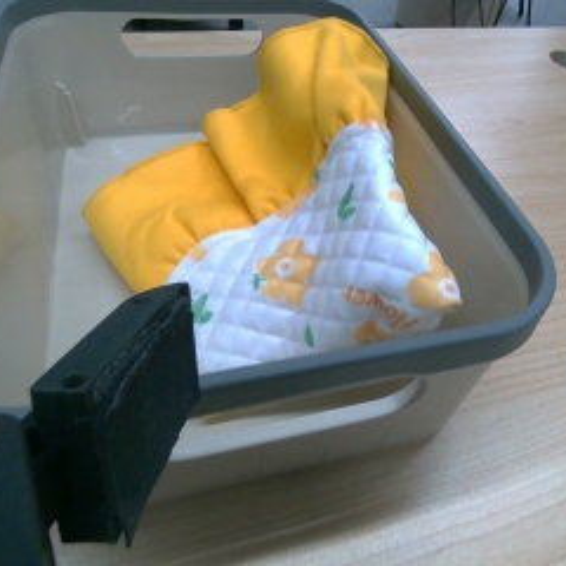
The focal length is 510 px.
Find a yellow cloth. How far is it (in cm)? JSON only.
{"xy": [213, 185], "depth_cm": 26.1}
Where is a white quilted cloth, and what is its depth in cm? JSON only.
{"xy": [326, 279], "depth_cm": 19.9}
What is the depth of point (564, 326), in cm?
27.5
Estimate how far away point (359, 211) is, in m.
0.196
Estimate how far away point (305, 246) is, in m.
0.218
